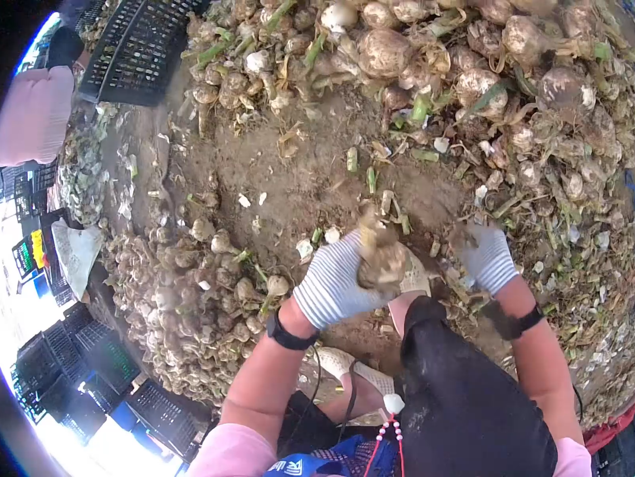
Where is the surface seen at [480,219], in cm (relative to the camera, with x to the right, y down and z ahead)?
(29.7, -3.6, 37.4)

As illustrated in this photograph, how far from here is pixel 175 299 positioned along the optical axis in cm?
52.4

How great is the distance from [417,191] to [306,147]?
8.89 inches

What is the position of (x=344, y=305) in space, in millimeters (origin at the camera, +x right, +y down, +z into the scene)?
(29, 74, 262)

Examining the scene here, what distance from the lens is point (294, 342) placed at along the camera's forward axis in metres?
0.275

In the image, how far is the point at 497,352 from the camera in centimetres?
44.3

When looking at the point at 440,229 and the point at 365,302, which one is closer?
the point at 365,302

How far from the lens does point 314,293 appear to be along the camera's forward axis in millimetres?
274

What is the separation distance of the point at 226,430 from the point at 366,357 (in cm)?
42.6

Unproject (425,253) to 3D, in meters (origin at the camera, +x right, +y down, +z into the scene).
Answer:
(0.204, 0.029, 0.430)

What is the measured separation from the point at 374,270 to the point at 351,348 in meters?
0.385

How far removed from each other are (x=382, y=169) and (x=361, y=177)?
0.137 ft

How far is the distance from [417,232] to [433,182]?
0.326 feet

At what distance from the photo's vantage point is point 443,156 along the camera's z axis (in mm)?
378

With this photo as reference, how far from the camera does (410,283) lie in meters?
0.424

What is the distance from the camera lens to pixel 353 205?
0.453m

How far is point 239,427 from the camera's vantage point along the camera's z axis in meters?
0.211

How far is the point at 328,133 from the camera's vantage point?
0.432m

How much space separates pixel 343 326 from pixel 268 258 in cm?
23.8
